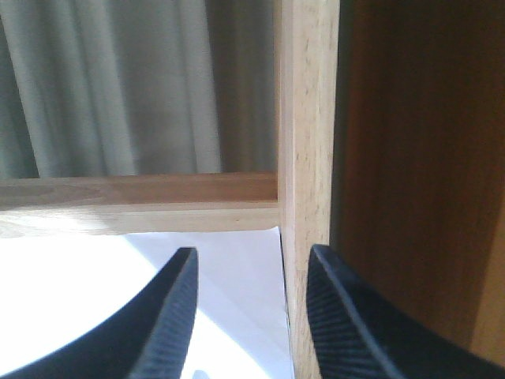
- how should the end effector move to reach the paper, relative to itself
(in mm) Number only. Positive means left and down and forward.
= (145, 118, 157)
